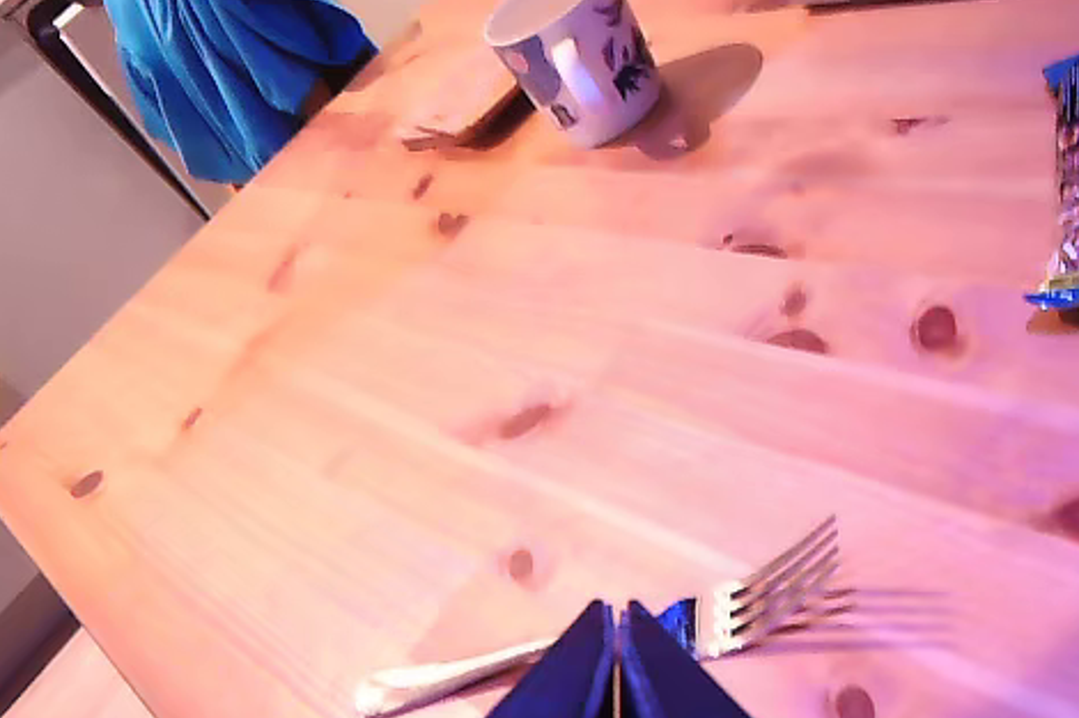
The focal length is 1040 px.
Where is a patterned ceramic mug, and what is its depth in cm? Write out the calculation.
Location: (563, 30)
Edge pixels: (524, 90), (635, 16)
Size in the image = sqrt((635 - 524)**2 + (90 - 16)**2) = 133 px
Real size ~ 7.6 cm
Distance from the camera = focal length * real size / size in the image = 1040 * 7.6 / 133 = 59.4 cm
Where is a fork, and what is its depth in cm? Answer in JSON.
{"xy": [715, 625], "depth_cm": 36.0}
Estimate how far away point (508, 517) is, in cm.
45.5
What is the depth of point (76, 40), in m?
1.63
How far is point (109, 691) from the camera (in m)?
1.90
